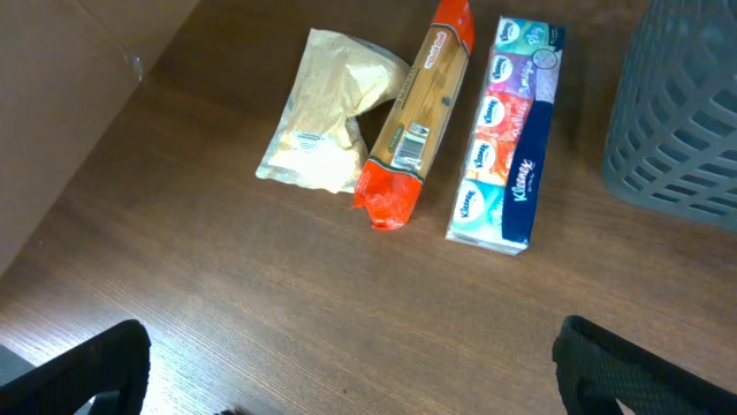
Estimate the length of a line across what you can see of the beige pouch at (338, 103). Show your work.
Real size ≈ 19.6 cm
Edges: (307, 187), (363, 40)
Apparent size = √((363 - 307)² + (187 - 40)²) = 157 px
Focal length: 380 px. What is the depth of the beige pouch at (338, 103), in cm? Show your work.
Distance from the camera = focal length × real size / apparent size = 380 × 19.6 / 157 = 47.4 cm
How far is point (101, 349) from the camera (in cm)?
7.9
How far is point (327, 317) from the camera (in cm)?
39.5
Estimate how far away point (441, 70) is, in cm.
42.5
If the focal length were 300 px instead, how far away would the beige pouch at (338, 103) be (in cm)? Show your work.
Distance from the camera = focal length × real size / apparent size = 300 × 19.6 / 157 = 37.5 cm
